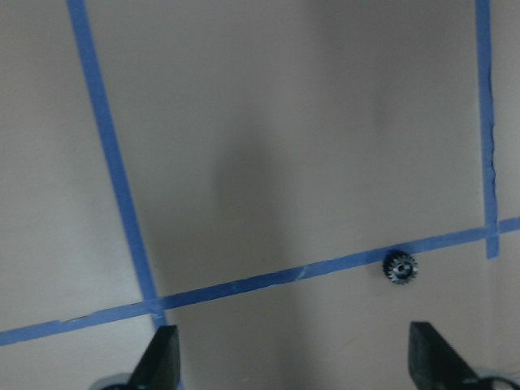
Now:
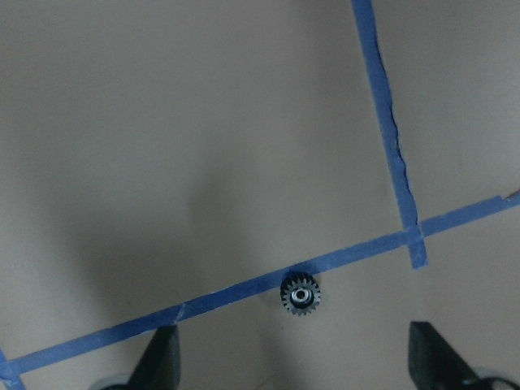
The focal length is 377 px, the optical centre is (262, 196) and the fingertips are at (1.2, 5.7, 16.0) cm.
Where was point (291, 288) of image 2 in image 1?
[396, 262]
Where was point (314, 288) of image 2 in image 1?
[414, 264]
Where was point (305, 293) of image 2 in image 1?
[405, 267]
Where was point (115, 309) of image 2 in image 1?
[251, 264]
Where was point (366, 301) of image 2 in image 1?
[448, 280]
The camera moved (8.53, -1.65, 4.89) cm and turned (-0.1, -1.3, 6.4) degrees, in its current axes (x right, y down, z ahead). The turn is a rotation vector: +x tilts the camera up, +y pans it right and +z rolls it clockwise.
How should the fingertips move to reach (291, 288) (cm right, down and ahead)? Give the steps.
In image 1: (396, 262)
Lens distortion: small
Corrected for the turn = (396, 262) rotated by (0.1, 1.3, -6.4) degrees = (412, 246)
Parallax in x = 412 - 291 = 121 px
Pixels from centre = 412 - 262 = 150 px
Depth = (focal length * move right - pixels from centre * move ahead) / parallax = (377 * 8.53 - 150 * 4.89) / 121 = (3215.81 - 733.5) / 121 = 2482.31 / 121 = 20.5 cm
Right of the camera = (x - centre x) * depth / focal length = (291 - 262) * 20.5 / 377 = 1.6 cm
Down from the camera = (y - centre y) * depth / focal length = (288 - 196) * 20.5 / 377 = 5.0 cm
Offset = (right, down, depth) - fingertips = (1.6, 5.0, 20.5) - (1.2, 5.7, 16.0) = (0.4, -0.7, 4.5) cm
Would closing now pinch that exact spot? no
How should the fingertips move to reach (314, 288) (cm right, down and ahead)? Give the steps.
In image 1: (414, 264)
Lens distortion: small
Corrected for the turn = (414, 264) rotated by (0.1, 1.3, -6.4) degrees = (431, 246)
Parallax in x = 431 - 314 = 117 px
Pixels from centre = 431 - 262 = 169 px
Depth = (focal length * move right - pixels from centre * move ahead) / parallax = (377 * 8.53 - 169 * 4.89) / 117 = (3215.81 - 826.41) / 117 = 2389.4 / 117 = 20.4 cm
Right of the camera = (x - centre x) * depth / focal length = (314 - 262) * 20.4 / 377 = 2.8 cm
Down from the camera = (y - centre y) * depth / focal length = (288 - 196) * 20.4 / 377 = 5.0 cm
Offset = (right, down, depth) - fingertips = (2.8, 5.0, 20.4) - (1.2, 5.7, 16.0) = (1.6, -0.7, 4.4) cm
Would closing now pinch that exact spot? no
